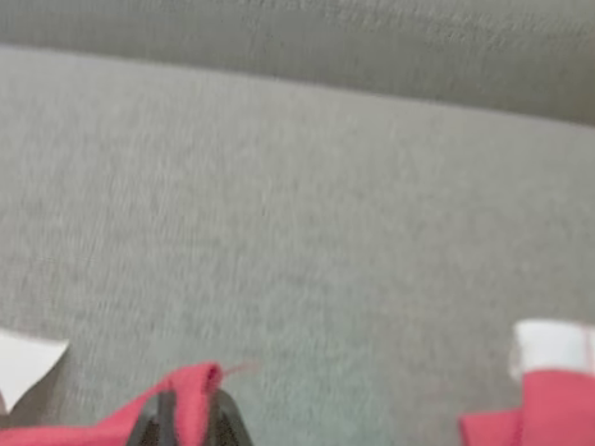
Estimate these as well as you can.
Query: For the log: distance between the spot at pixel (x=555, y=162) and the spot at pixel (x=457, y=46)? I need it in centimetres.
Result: Around 14.4 cm.
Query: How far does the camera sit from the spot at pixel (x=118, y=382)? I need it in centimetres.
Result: The camera is 13.7 cm from the spot at pixel (x=118, y=382).
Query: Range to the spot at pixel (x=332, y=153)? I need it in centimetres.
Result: I'd say 22.7 cm.
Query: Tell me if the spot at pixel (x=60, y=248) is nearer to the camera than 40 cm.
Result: yep
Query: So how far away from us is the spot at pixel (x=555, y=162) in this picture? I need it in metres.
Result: Around 0.256 m.
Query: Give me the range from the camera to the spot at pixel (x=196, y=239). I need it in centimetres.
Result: I'd estimate 17.8 cm.
